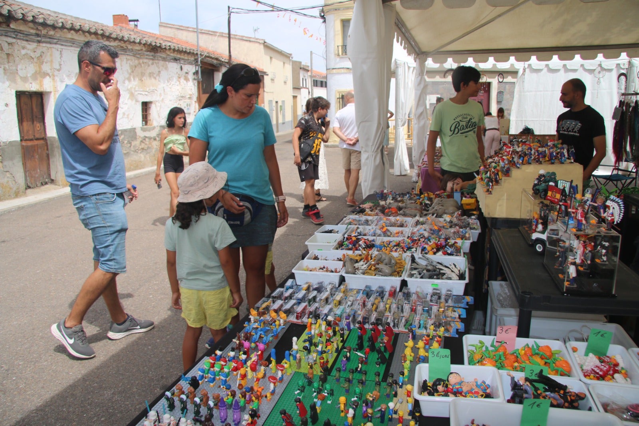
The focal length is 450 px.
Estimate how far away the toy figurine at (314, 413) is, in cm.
153.0
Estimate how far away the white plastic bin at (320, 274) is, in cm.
260.9
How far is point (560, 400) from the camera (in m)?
1.475
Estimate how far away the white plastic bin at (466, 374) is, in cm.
149.3
